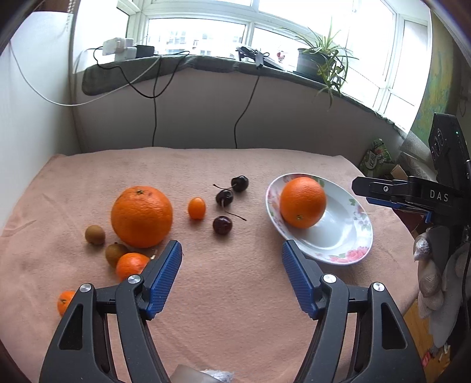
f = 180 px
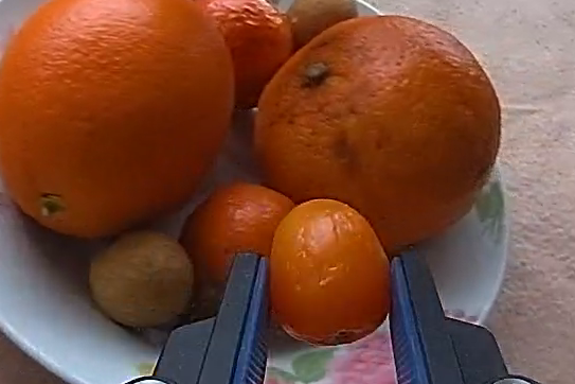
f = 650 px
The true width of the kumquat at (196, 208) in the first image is 2.4 centimetres.
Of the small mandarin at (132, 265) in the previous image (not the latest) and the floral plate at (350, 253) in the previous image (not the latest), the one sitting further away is the floral plate.
